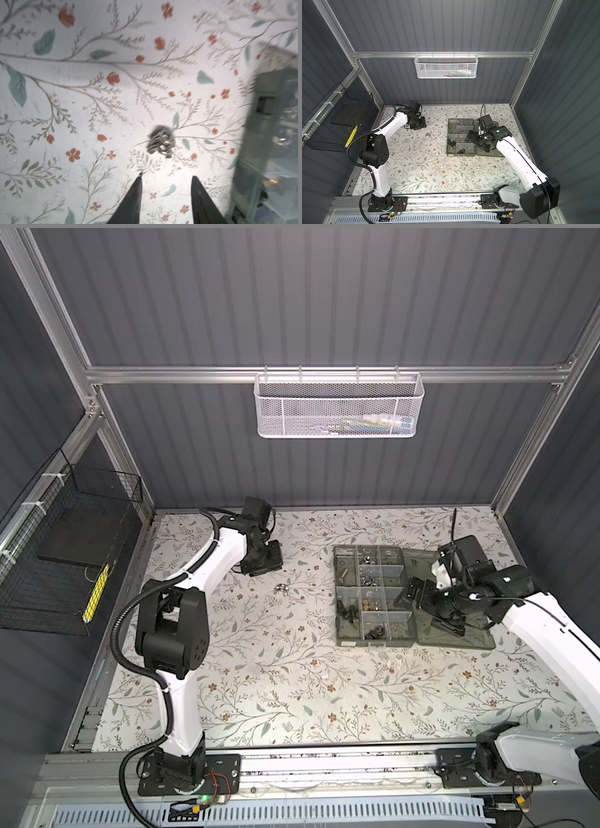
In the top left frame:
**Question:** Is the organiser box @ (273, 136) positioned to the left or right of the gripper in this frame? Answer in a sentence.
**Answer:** To center on the organiser box @ (273, 136), the arm must translate right.

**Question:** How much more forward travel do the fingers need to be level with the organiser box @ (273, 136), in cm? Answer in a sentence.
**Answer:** In the gripper's forward direction, the gap from the tips to the organiser box @ (273, 136) measures 8.5cm.

